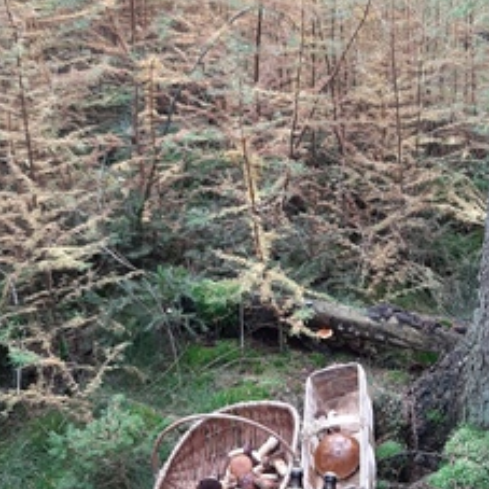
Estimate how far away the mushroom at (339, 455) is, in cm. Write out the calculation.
Edges: (339, 430), (339, 481)
Physical span ≈ 16.8 cm
Span in the image = 481 - 430 = 51 px
Focal length ≈ 670 px
Distance from the camera = focal length · physical span / span in the image = 670 · 16.8 / 51 = 220.7 cm
